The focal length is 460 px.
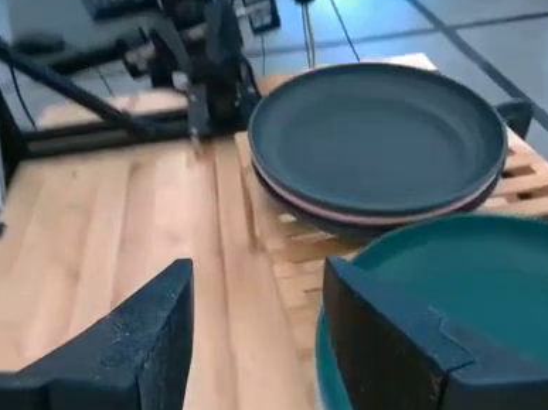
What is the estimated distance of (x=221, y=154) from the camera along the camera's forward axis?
725mm

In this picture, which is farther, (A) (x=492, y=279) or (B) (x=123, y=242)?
(B) (x=123, y=242)

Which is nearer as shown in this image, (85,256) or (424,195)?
(424,195)

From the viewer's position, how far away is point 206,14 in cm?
47.8

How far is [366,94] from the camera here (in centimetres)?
43.1

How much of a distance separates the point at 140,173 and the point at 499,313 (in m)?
0.55

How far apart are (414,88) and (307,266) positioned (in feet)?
0.65

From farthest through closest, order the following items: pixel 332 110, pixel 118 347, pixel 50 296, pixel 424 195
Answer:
pixel 50 296 → pixel 332 110 → pixel 424 195 → pixel 118 347

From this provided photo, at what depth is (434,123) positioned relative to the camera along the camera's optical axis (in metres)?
0.41

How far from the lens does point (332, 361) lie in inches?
9.52

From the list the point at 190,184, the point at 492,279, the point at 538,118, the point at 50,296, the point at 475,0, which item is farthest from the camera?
the point at 475,0

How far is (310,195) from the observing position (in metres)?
0.33

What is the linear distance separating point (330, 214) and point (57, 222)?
460mm

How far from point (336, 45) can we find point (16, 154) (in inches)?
96.47

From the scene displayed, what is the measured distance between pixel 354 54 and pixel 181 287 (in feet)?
9.42

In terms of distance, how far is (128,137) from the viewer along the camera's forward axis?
749 mm

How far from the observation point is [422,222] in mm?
302

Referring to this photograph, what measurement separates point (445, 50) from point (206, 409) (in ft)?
9.03

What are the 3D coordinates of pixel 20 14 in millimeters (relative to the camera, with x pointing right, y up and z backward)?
(-637, 481, -1082)

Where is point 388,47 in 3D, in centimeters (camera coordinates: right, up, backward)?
(67.3, 93.8, -280.8)

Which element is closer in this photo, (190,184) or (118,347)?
(118,347)

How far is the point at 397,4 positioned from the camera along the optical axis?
328.1 cm

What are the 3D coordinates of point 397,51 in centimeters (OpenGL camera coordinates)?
(71.1, 89.9, -277.0)
